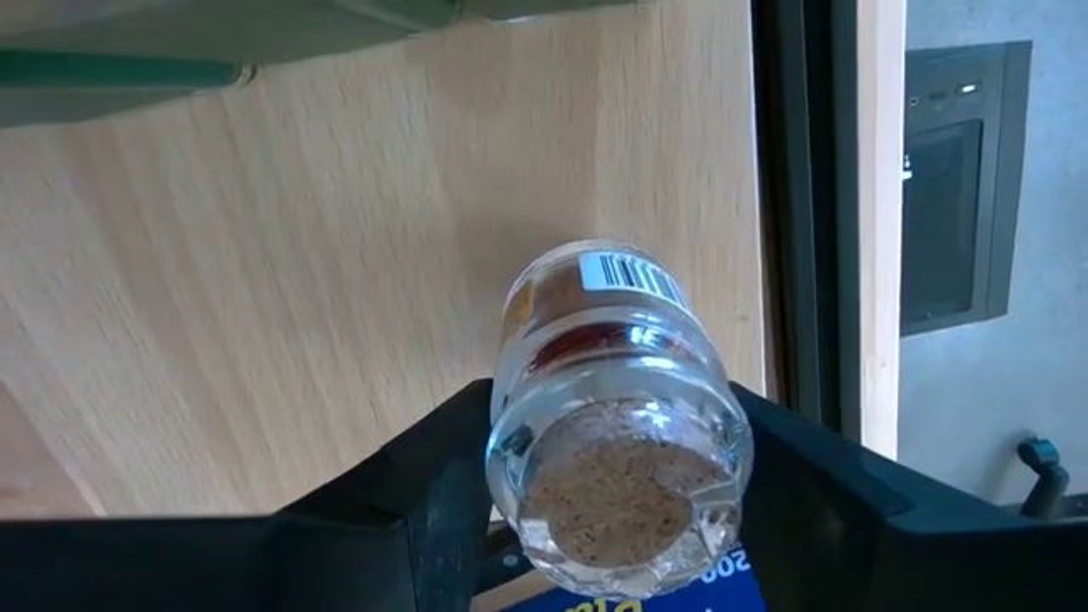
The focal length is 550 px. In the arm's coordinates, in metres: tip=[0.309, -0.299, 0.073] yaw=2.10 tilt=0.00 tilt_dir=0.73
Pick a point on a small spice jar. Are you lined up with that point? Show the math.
Small spice jar: at (621, 442)
Going straight down, the gripper lands at: (605, 402)
Gap right in the picture ≈ -0.003 m
Gap up in the picture ≈ 0.015 m (measured parallel to the ground, though from here the point appears below the landing spot)
Picture right, in the arm's axes = (cos(yaw), sin(yaw)) = (cos(2.10), sin(2.10)) = (-0.505, 0.863)
Picture up, in the arm's axes = (-sin(yaw), cos(yaw)) = (-0.863, -0.505)
Move = gap right × picture right + gap up × picture up = -0.003 × (-0.505, 0.863) + 0.015 × (-0.863, -0.505) = (-0.011, -0.010) m
Goal = tip + move = (0.309, -0.299) + (-0.011, -0.010) = (0.298, -0.309) m
Distance to move = √((-0.011)² + (-0.010)²) = 0.015 m
Lined up (within 0.02 m)? 0.015 < 0.02, so yes
